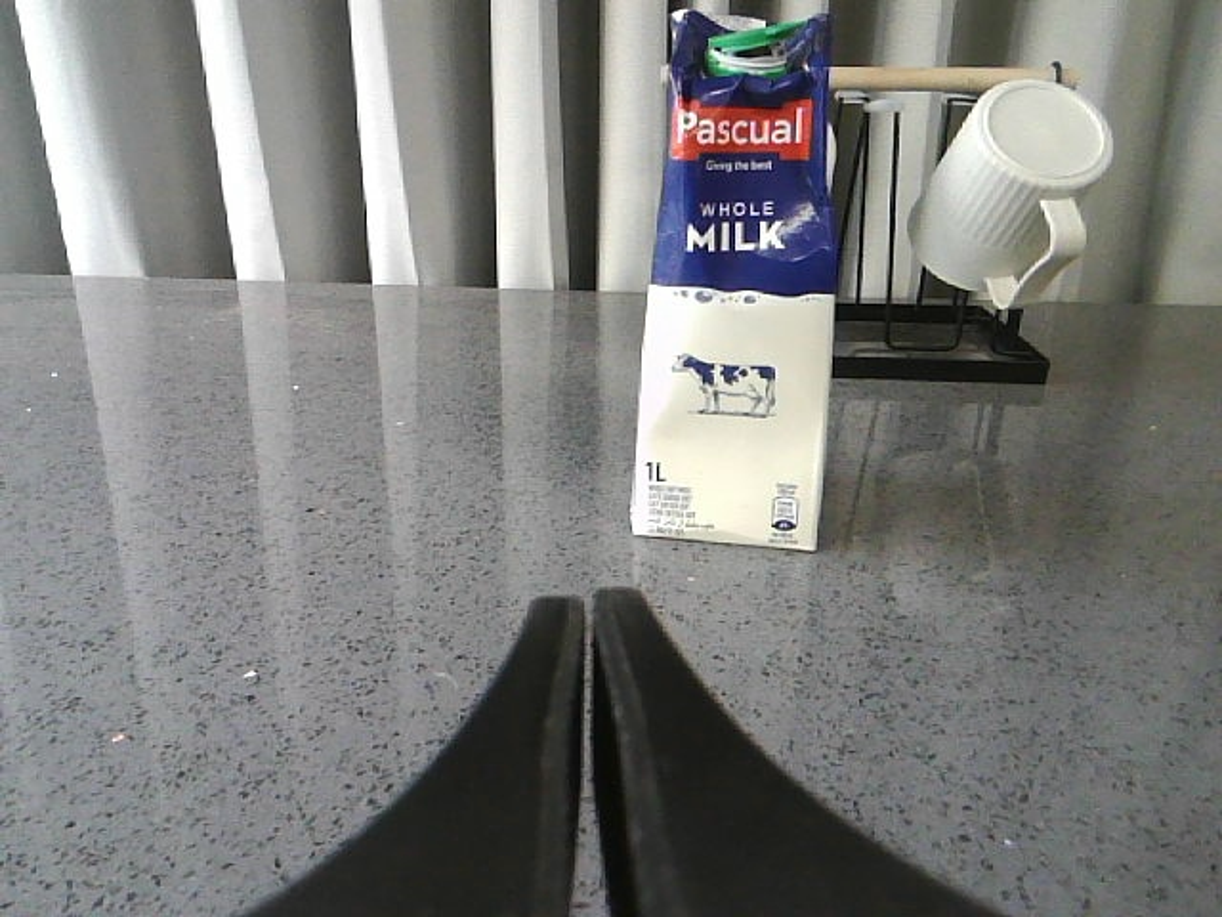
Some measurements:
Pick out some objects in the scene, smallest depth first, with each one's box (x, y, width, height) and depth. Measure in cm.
blue white milk carton: [632, 11, 204, 539], 35.5 cm
white mug: [909, 80, 204, 229], 50.4 cm
black dish rack: [832, 90, 218, 294], 63.8 cm

